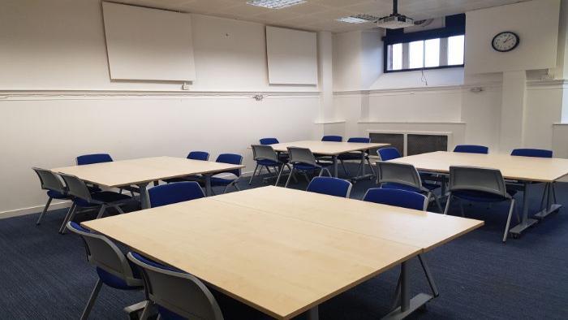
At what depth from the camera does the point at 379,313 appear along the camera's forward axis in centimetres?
259

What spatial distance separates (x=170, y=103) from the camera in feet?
21.4

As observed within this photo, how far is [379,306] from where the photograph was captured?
8.75 ft

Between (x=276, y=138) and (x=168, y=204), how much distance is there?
5050mm

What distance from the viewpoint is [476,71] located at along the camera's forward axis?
690cm

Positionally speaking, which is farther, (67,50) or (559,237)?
(67,50)

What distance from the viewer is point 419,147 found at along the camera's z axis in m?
7.92

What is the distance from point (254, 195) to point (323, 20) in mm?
5339

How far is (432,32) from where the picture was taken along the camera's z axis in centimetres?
796

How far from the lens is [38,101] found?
207 inches

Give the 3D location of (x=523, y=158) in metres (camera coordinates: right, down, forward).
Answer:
(2.80, -0.01, 4.54)

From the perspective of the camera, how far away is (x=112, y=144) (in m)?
5.92

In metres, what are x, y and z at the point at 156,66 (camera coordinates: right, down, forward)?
(-2.05, -1.50, 6.23)

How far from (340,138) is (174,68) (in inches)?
127

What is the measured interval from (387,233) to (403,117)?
662 cm

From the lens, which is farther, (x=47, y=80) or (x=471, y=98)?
(x=471, y=98)

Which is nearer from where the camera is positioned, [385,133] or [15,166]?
[15,166]

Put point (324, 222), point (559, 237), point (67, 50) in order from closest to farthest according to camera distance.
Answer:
point (324, 222)
point (559, 237)
point (67, 50)

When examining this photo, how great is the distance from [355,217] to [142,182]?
7.66ft

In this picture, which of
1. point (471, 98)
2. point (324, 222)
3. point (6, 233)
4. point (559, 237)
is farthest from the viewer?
point (471, 98)

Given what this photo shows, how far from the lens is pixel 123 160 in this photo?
5.75m

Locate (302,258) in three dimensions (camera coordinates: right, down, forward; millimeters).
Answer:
(83, 449, 1769)

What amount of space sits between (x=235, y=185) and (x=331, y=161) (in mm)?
1812
